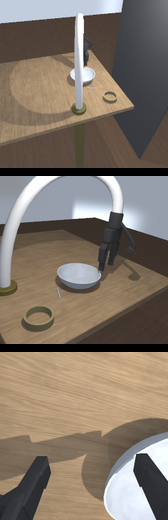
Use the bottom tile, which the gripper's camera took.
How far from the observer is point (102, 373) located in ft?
0.467

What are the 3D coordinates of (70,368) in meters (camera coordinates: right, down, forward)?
(-0.014, -0.073, 0.138)

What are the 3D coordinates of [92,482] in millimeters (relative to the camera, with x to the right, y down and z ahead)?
(16, 83, 230)

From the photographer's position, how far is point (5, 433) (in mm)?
174

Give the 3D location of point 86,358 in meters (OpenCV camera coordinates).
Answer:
(0.003, -0.081, 0.134)

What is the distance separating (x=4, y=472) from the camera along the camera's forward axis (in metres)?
0.208

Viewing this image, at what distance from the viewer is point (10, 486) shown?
22.4 centimetres

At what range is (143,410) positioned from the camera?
166 mm

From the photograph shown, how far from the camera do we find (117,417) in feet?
0.556

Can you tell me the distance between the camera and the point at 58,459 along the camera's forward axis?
0.200 meters

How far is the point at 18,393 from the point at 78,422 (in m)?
0.078

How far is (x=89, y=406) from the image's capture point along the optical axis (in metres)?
0.160

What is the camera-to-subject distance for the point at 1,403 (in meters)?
0.153
